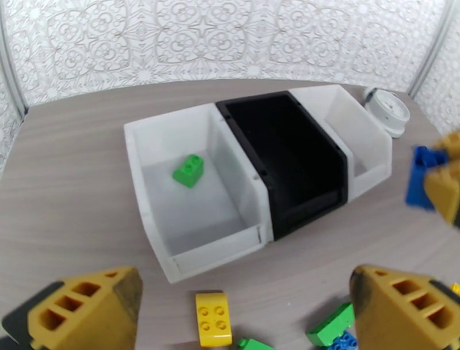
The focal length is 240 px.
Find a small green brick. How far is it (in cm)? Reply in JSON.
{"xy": [189, 172], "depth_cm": 29.5}
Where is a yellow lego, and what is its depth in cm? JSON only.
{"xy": [213, 318], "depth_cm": 20.2}
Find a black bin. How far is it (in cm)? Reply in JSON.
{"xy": [301, 166], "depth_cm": 35.9}
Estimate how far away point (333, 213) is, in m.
0.320
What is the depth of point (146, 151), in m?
0.300
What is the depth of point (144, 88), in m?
0.434
